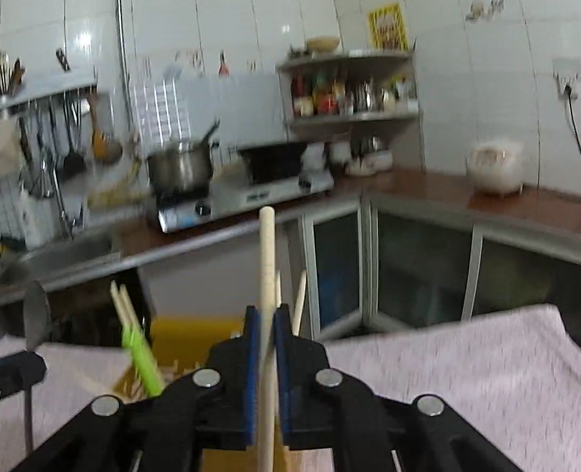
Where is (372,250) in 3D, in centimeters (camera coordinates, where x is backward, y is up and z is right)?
(-140.1, -6.3, 35.8)

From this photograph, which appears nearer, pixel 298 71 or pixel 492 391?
pixel 492 391

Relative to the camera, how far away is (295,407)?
0.074 m

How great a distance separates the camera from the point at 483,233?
92.1cm

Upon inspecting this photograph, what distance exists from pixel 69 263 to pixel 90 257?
78mm

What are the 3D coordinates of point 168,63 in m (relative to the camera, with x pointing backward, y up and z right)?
(-1.307, 0.807, -0.557)

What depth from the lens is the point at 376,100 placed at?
1540 millimetres

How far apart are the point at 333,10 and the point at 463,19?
0.917 m

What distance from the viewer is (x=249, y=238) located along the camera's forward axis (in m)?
1.160

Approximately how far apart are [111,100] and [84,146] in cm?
23.8

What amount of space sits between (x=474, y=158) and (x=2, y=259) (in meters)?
1.880

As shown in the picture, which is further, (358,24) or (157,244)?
(358,24)

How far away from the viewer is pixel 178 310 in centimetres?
104.2

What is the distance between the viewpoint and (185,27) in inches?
51.46

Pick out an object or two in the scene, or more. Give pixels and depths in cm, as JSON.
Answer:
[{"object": "steel pot", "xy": [181, 169], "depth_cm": 108.7}, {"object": "sink", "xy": [67, 252], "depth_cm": 99.1}, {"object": "corner spice shelf", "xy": [350, 91], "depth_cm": 163.4}, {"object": "rice cooker", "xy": [495, 166], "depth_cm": 100.8}, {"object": "yellow utensil holder", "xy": [190, 337], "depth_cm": 26.5}, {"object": "kitchen counter", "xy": [505, 203], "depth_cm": 97.8}]

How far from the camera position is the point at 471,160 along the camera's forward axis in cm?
109.5

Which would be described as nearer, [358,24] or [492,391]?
[492,391]

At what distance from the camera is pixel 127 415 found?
64mm
